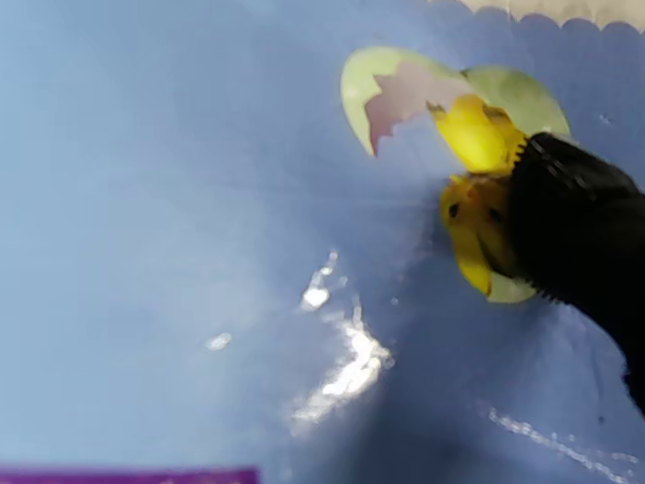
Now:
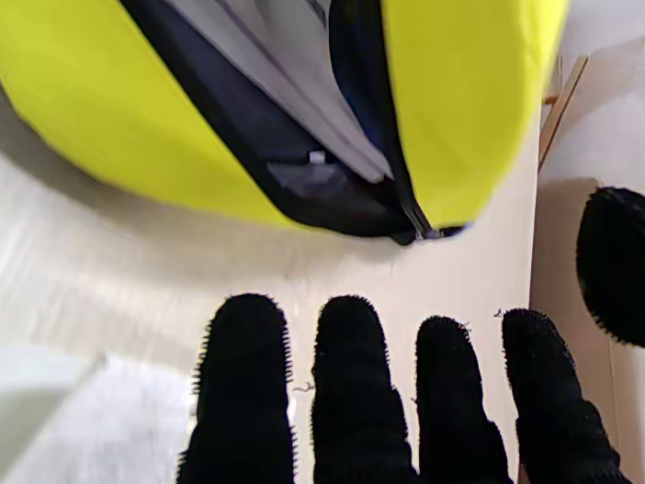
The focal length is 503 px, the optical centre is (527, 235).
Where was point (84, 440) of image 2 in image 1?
out of view
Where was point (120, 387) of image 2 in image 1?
out of view
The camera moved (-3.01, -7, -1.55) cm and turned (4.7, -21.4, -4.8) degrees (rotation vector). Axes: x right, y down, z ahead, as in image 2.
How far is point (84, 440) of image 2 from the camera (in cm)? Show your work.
In image 1: out of view, so can't triangulate
Depth by eye ~ 17.2 cm
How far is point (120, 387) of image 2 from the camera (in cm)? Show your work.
In image 1: out of view, so can't triangulate
Depth by eye ~ 18.2 cm
